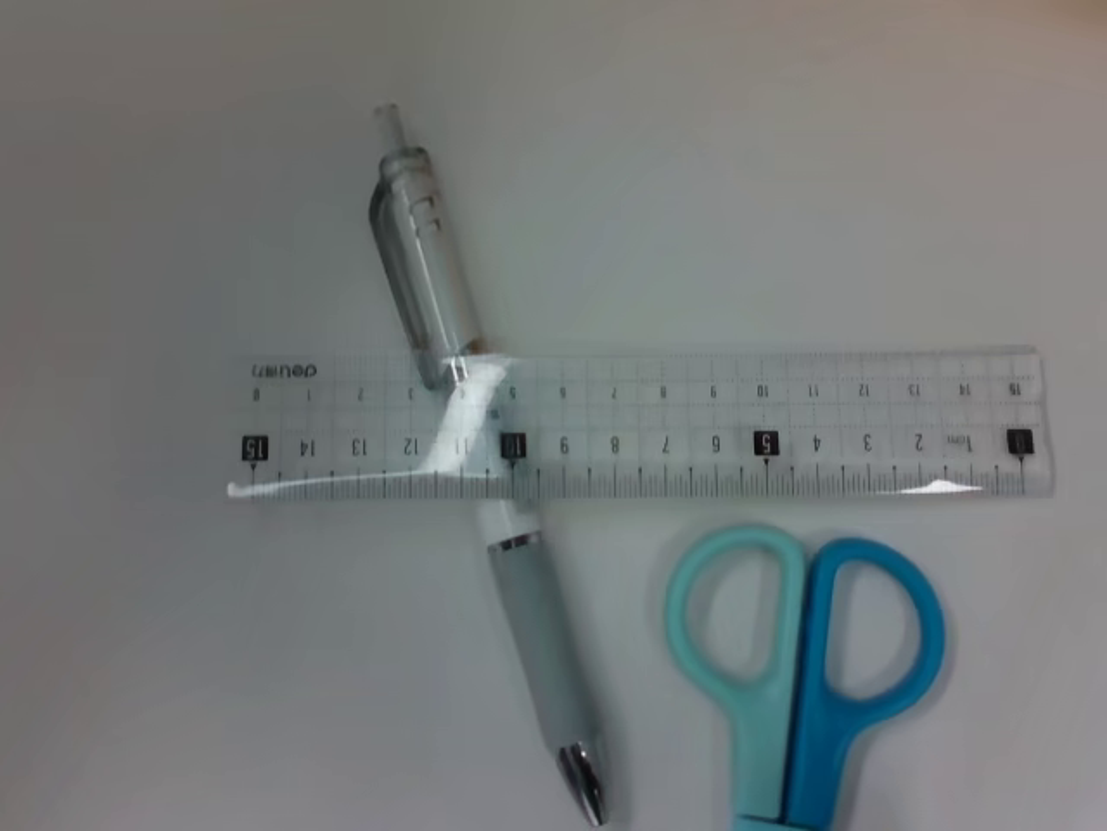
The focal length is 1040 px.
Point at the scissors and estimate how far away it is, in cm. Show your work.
Position in the image: (793, 726)
Edges: (691, 678), (933, 678)
Span in the image = 933 - 691 = 242 px
Physical span ~ 4.6 cm
Distance from the camera = focal length * physical span / span in the image = 1040 * 4.6 / 242 = 19.8 cm
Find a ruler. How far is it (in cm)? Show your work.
Position in the image: (805, 425)
Edges: (232, 428), (1045, 422)
Span in the image = sqrt((1045 - 232)**2 + (428 - 422)**2) = 813 px
Physical span ~ 16.4 cm
Distance from the camera = focal length * physical span / span in the image = 1040 * 16.4 / 813 = 21.0 cm
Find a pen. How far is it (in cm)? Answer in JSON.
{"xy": [417, 250], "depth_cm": 21.4}
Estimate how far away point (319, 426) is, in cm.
21.6
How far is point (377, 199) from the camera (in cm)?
22.0
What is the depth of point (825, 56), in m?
0.22
